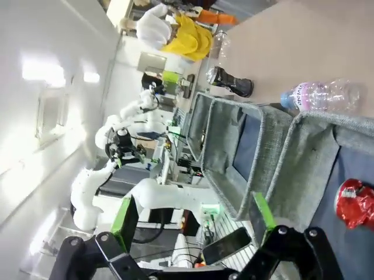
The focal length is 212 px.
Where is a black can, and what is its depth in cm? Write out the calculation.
Position in the image: (230, 81)
Edge pixels: (207, 72), (252, 91)
Span in pixels = sqrt((252 - 207)^2 + (91 - 72)^2) = 49 px
Actual span ≈ 14.3 cm
Distance from the camera = focal length * actual span / span in pixels = 212 * 14.3 / 49 = 61.9 cm
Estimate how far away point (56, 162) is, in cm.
320.3
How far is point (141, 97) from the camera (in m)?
2.48
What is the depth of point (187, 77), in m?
2.40
